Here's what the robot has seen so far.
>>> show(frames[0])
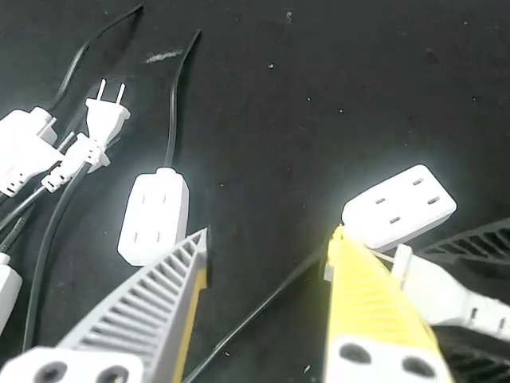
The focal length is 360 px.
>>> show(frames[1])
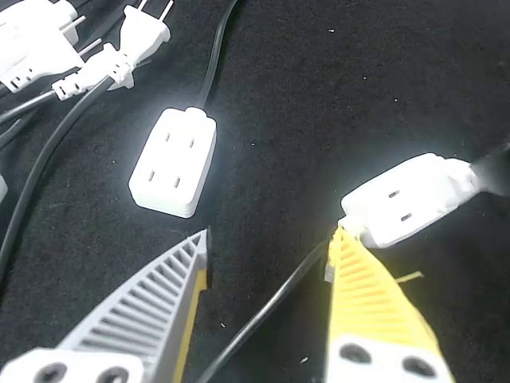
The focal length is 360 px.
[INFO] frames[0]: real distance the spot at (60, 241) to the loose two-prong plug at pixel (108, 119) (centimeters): 7.5
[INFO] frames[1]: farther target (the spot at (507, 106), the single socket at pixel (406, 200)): spot at (507, 106)
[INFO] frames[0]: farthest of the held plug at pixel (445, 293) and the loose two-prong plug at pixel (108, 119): loose two-prong plug
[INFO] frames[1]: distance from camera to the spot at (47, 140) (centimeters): 18.4
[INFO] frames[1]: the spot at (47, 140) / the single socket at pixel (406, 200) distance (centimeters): 17.5
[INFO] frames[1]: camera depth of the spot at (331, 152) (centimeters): 19.7
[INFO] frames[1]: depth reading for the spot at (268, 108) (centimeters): 20.5
